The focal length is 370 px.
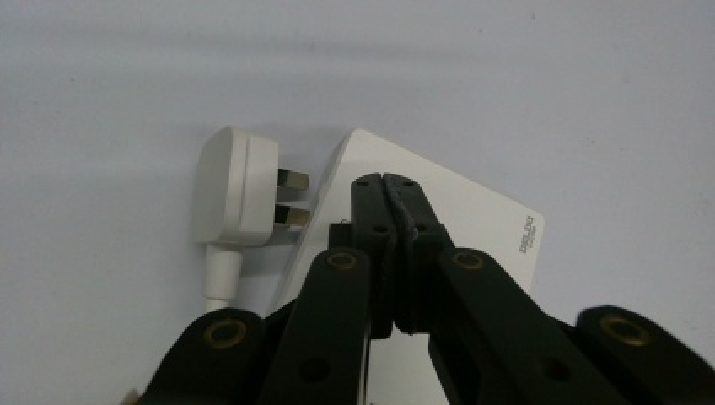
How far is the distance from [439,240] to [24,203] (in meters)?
0.136

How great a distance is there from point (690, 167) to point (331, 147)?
0.201m

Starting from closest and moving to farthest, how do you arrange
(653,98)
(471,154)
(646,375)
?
(646,375), (471,154), (653,98)

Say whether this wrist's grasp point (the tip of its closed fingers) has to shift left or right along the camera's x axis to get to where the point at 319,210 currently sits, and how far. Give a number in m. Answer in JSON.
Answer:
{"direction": "left", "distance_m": 0.023}

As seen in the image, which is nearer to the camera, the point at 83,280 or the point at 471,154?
the point at 83,280

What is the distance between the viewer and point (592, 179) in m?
0.182

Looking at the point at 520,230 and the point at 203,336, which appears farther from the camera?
the point at 520,230

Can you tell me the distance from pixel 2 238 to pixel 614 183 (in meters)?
0.256

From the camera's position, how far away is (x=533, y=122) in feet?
0.588

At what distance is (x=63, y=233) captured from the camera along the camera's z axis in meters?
0.122

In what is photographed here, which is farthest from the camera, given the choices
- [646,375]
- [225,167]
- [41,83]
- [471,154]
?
[471,154]

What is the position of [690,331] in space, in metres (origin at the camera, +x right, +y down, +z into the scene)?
(0.165, 0.064, 0.181)

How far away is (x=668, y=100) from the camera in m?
0.206

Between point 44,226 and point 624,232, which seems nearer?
point 44,226

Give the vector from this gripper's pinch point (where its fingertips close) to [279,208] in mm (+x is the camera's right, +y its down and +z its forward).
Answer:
(-36, 0, 12)

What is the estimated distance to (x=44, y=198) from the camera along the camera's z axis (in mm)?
123

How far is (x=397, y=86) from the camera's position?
6.45 inches

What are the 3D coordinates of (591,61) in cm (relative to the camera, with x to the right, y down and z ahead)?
(12.6, -7.6, 19.6)

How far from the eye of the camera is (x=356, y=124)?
156mm

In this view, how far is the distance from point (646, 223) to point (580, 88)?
0.077m

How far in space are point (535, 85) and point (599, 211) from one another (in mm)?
71

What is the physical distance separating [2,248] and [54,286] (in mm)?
20

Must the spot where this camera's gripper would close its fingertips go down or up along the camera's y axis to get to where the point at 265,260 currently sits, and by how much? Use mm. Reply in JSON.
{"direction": "down", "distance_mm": 20}

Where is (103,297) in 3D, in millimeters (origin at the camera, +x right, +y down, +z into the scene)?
(-85, 32, 122)

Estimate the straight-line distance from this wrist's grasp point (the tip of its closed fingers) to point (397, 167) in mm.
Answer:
25

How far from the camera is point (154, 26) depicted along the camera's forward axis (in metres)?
0.142

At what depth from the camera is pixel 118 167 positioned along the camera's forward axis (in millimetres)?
130
